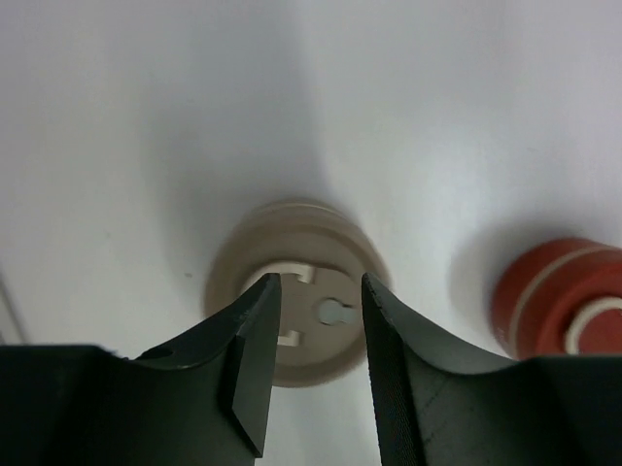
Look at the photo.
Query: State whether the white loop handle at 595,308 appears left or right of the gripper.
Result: right
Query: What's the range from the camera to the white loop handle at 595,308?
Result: 24.3 centimetres
